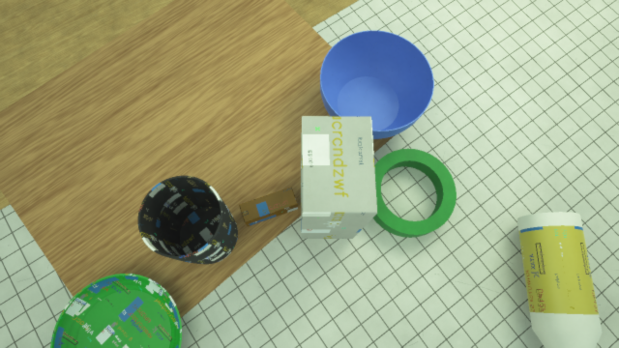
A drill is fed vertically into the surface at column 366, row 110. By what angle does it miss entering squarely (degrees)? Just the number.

0

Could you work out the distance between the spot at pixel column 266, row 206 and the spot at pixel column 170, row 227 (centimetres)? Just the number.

11

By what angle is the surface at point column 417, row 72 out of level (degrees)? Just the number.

76

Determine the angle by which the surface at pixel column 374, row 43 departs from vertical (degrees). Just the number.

9

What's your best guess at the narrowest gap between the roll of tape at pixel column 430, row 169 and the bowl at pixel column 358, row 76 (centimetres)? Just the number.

2

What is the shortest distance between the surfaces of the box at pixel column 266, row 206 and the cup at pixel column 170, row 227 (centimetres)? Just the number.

1

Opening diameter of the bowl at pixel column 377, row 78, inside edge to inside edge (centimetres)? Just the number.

13

